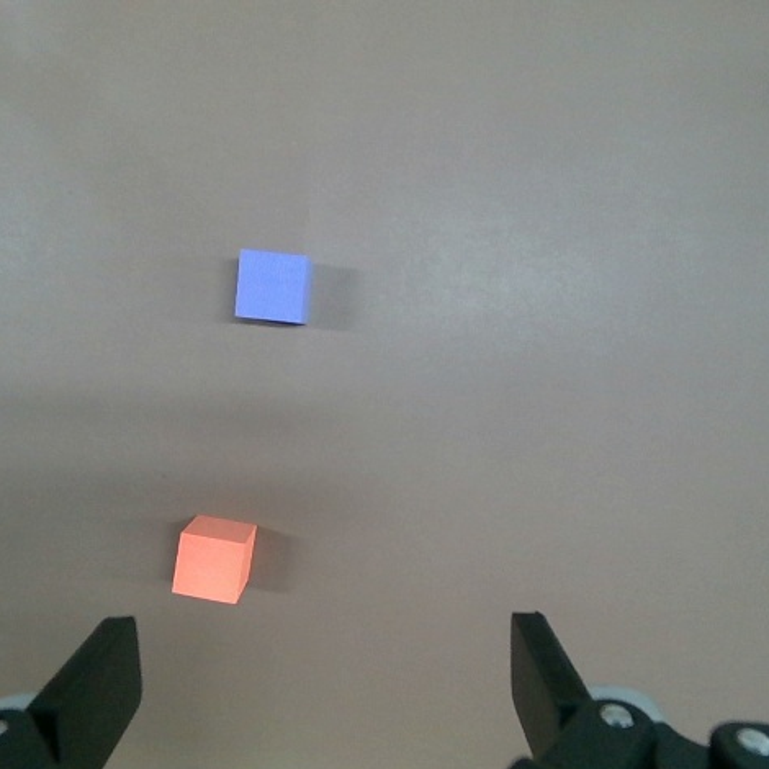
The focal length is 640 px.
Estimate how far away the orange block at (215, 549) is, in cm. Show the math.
Real span ~ 7.7 cm
Opposite edges: (207, 597), (221, 518)
Span in the image = sqrt((221 - 207)**2 + (597 - 518)**2) = 80 px
Depth = focal length * real span / span in the image = 640 * 7.7 / 80 = 61.6 cm
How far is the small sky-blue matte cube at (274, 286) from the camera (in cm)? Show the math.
Real span ~ 6.4 cm
Opposite edges: (237, 283), (309, 289)
Span in the image = sqrt((309 - 237)**2 + (289 - 283)**2) = 72 px
Depth = focal length * real span / span in the image = 640 * 6.4 / 72 = 56.9 cm
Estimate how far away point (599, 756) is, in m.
0.095
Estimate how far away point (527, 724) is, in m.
0.137
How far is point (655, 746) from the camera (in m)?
0.099
